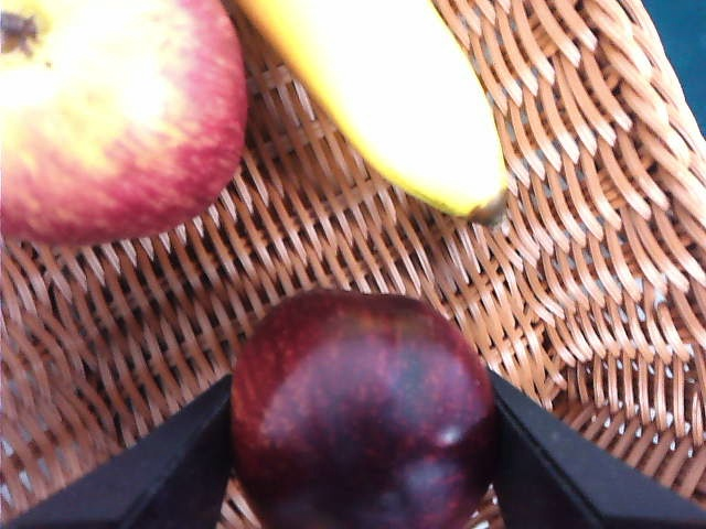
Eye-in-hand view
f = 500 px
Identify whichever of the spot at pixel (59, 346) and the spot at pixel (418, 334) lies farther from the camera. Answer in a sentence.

For the spot at pixel (59, 346) versus the spot at pixel (418, 334), the deeper object is the spot at pixel (59, 346).

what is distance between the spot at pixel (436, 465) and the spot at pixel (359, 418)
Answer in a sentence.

From the spot at pixel (436, 465) to the spot at pixel (359, 418) it is 1.7 cm.

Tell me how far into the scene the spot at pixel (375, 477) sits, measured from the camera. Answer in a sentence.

The camera sees the spot at pixel (375, 477) at a depth of 9.3 cm.

